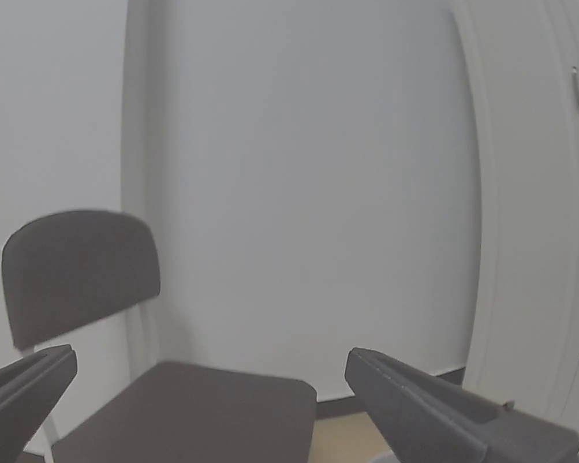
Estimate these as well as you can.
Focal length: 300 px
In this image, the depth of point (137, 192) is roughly 71.8 cm.
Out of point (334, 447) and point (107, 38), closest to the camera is point (107, 38).
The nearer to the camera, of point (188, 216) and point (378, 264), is point (188, 216).
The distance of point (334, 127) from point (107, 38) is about 73.0 cm.
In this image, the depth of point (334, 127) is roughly 97.5 cm.
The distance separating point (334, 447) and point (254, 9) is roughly 151.0 cm.
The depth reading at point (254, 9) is 86.4 cm.
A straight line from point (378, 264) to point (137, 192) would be 82.2 cm long.
